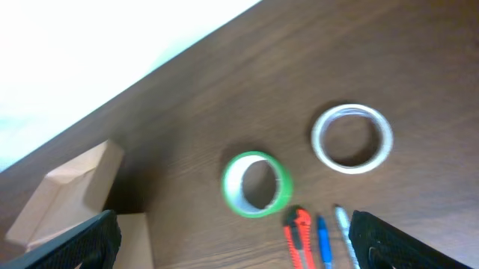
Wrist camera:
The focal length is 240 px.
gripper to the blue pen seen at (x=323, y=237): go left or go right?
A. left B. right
B.
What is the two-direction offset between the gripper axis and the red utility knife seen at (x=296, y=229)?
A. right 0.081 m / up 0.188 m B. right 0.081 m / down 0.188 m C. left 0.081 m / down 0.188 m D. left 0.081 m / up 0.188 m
B.
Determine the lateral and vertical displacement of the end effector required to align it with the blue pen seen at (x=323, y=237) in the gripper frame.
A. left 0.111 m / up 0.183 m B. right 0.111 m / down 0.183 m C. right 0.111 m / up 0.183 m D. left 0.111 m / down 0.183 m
B.
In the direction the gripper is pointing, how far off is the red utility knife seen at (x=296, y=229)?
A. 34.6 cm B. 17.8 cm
B.
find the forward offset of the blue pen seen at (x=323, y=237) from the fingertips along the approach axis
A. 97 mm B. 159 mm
B.
